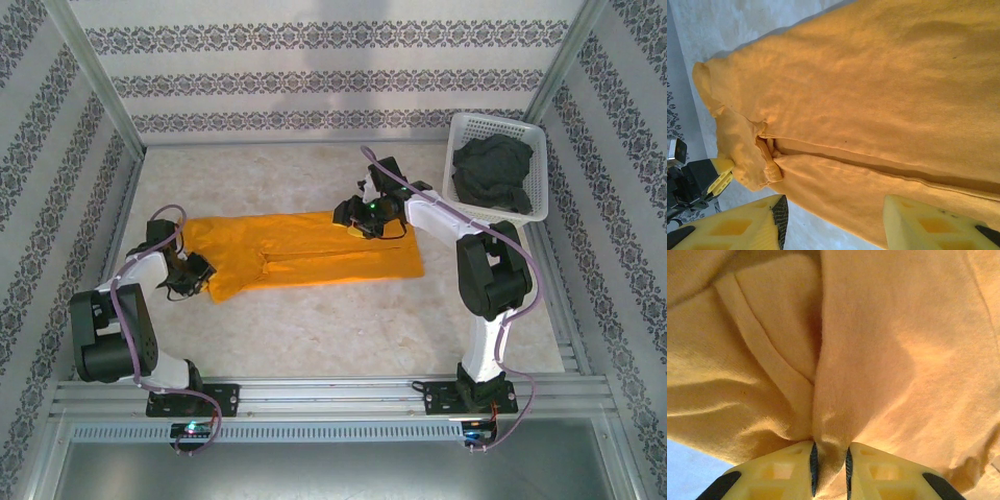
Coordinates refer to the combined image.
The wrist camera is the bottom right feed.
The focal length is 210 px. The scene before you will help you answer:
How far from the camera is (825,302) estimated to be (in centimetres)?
7.6

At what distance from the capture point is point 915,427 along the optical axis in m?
0.129

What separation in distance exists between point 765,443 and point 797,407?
0.023 meters

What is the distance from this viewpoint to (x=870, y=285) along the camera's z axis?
3.21 inches

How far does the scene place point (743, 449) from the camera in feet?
0.286

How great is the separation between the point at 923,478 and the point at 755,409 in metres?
0.065

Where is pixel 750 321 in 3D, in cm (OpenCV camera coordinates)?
(-2.9, -2.0, 7.4)

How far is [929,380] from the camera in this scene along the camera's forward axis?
121mm

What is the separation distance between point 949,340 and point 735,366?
0.106 metres

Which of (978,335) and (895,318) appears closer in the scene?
(895,318)

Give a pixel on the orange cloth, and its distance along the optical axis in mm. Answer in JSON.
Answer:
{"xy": [885, 343], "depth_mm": 94}

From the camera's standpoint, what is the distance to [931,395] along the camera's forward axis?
12.6 centimetres

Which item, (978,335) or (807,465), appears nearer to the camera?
(807,465)

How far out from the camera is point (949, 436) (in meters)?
0.146

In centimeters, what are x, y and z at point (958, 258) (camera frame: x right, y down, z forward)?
(5.8, -5.4, 9.2)

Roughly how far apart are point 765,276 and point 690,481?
0.324 ft

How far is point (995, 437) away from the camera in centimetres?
15.5

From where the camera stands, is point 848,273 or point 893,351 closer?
point 848,273
